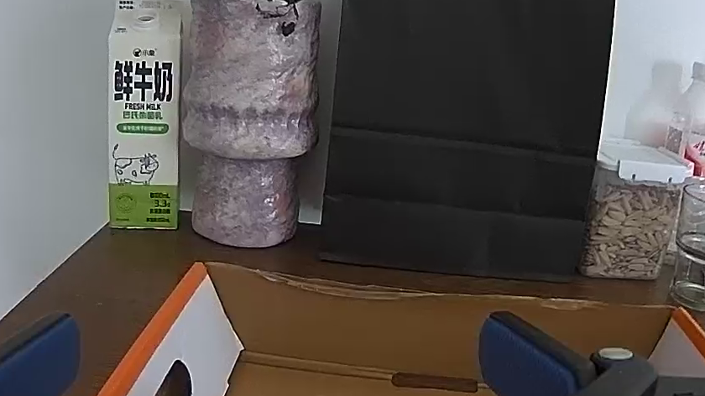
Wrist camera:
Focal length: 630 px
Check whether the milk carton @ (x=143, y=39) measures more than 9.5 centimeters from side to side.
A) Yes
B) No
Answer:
B
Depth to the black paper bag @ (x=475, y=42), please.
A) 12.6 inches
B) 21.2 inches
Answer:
B
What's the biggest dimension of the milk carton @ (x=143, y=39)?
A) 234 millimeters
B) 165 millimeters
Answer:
A
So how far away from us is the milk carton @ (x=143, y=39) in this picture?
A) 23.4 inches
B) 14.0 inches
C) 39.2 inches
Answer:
A
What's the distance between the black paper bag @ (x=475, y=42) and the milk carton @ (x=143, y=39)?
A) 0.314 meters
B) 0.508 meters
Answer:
A
